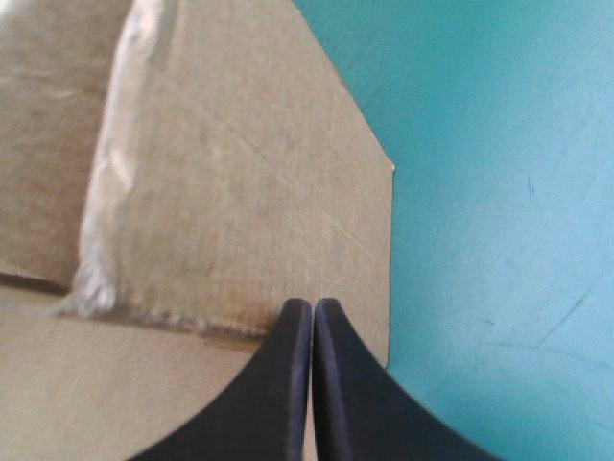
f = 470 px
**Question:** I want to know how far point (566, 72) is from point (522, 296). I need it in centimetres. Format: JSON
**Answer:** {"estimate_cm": 11.0}

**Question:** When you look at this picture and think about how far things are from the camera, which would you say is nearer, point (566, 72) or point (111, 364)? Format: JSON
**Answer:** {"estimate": "point (566, 72)"}

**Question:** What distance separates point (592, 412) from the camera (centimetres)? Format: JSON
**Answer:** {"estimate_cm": 18.6}

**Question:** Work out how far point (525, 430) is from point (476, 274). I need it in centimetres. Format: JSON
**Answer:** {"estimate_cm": 6.6}

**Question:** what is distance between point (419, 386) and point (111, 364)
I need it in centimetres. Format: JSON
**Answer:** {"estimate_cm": 18.6}

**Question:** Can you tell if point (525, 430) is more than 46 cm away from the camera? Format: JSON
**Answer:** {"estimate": false}

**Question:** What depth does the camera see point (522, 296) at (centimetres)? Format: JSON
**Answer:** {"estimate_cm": 20.9}

